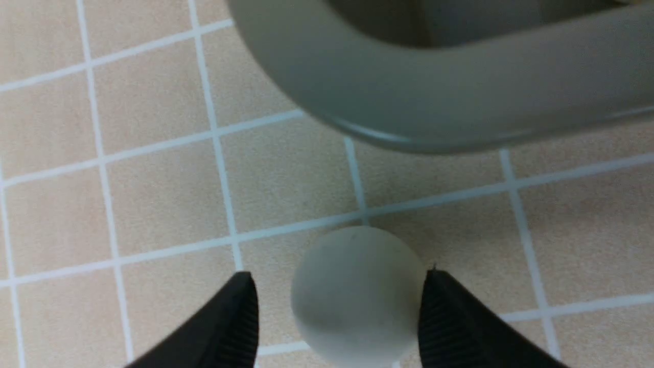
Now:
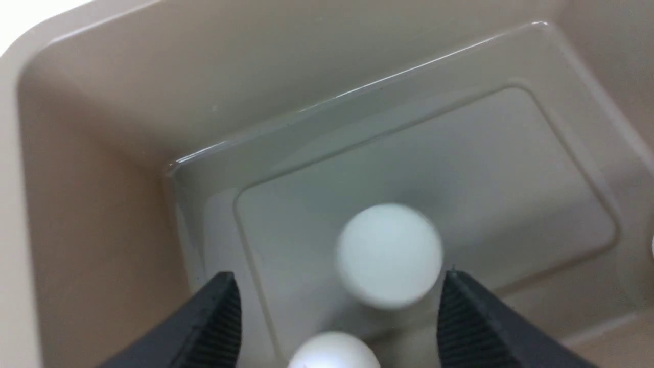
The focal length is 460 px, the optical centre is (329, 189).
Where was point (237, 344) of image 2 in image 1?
on the gripper
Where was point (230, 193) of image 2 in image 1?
out of view
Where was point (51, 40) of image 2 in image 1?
out of view
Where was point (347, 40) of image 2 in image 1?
out of view
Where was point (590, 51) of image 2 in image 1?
out of view
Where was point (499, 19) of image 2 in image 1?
out of view
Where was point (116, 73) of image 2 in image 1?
out of view
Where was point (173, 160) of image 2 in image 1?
out of view
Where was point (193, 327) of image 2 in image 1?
on the gripper
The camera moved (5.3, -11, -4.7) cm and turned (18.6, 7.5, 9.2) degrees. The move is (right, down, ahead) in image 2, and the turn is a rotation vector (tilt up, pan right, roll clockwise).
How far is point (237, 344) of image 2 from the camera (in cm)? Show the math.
Same point in image 1: it moves with the camera, so can't triangulate
Depth: about 11.5 cm
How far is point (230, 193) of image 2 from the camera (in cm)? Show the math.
Same point in image 1: out of view, so can't triangulate
Depth: about 25.3 cm
